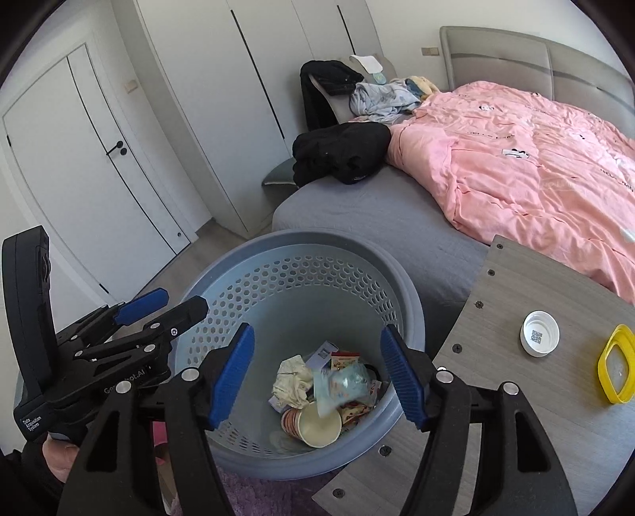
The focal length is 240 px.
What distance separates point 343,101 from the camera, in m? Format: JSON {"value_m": 1.246}
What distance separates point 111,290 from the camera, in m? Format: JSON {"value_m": 1.362}
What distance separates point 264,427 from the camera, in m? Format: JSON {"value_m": 0.326}
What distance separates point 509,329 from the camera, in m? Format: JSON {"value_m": 0.155}
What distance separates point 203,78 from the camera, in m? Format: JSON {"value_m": 0.877}
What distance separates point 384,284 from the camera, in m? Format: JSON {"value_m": 0.234}
